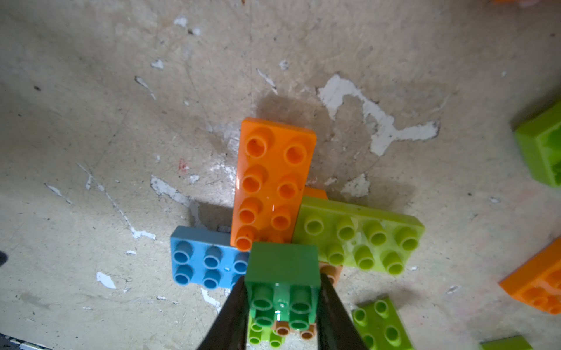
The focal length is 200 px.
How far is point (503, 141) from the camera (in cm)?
9.9
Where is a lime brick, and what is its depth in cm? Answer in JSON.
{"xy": [367, 238], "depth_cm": 9.9}
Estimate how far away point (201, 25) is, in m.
0.083
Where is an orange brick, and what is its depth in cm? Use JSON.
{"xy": [275, 153], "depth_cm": 8.5}
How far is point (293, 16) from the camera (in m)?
0.081
